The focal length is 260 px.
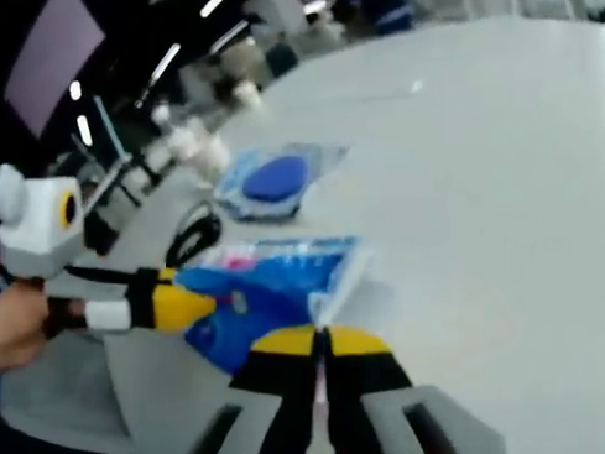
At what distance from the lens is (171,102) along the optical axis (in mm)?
4320

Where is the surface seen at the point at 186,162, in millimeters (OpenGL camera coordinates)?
(-212, 113, -434)

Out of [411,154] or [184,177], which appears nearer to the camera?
[411,154]

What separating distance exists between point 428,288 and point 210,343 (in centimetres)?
15.5

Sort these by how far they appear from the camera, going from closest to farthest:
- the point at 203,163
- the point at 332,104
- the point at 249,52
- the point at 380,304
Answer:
the point at 380,304, the point at 203,163, the point at 332,104, the point at 249,52

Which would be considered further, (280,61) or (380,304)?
(280,61)

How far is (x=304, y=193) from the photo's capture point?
9.87 inches

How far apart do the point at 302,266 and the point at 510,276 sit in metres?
0.131

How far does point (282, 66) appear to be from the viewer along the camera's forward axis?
3.119m

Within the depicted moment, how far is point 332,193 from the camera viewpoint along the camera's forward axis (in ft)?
0.878

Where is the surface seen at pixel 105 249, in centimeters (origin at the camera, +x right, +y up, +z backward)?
(-60.4, -8.0, -63.9)

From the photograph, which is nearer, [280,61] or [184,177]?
[184,177]

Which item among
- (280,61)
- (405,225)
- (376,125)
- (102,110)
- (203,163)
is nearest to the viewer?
(405,225)

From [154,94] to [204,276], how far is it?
18.082 feet

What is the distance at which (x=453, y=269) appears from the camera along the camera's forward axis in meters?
0.148

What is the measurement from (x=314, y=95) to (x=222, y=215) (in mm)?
379

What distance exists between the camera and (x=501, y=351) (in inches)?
3.88

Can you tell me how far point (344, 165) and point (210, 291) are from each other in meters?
0.178

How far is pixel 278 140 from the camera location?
459mm

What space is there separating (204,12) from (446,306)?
5.568m

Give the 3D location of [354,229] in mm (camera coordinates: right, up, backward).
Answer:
(44, -2, -219)

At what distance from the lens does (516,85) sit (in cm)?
22.2

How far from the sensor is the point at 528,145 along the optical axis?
16.5cm
